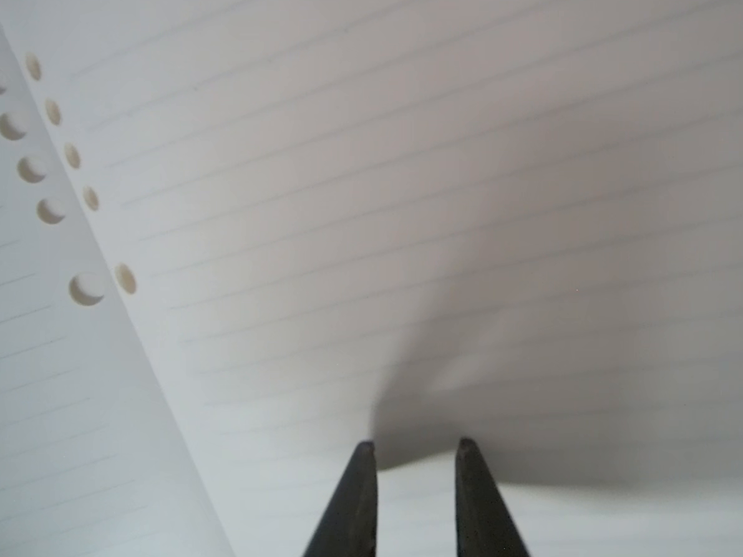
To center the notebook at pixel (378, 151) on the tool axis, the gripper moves 1.0 cm left and 6.4 cm up.
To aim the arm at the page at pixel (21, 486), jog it 12.3 cm left and 3.4 cm down.
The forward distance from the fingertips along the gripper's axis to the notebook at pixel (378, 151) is 1.8 cm.
